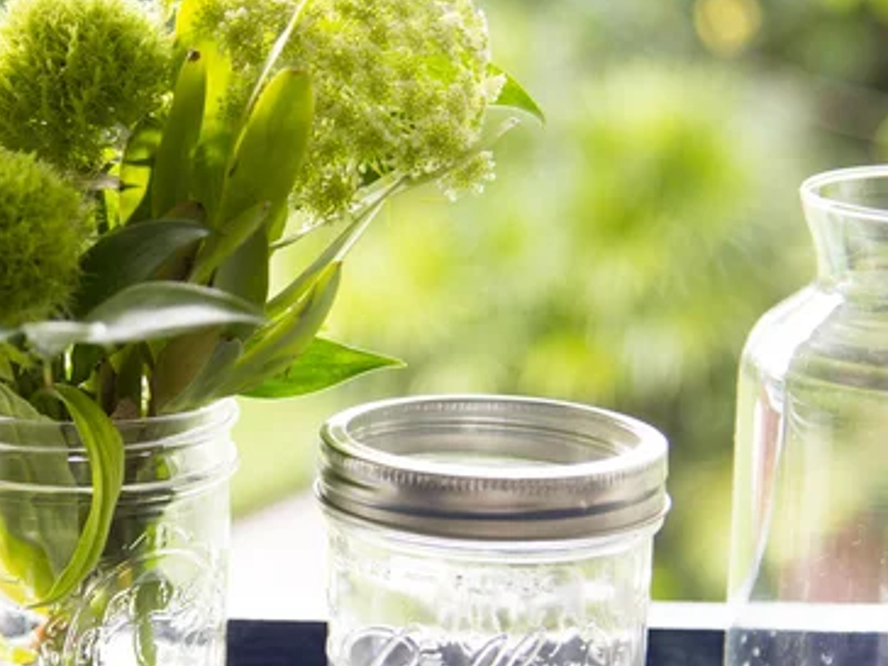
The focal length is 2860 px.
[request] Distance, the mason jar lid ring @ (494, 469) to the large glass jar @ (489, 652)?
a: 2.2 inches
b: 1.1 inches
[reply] a
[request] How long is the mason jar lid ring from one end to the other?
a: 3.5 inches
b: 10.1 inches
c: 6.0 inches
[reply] a
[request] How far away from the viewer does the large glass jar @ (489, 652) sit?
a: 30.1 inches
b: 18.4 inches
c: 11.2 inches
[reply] a
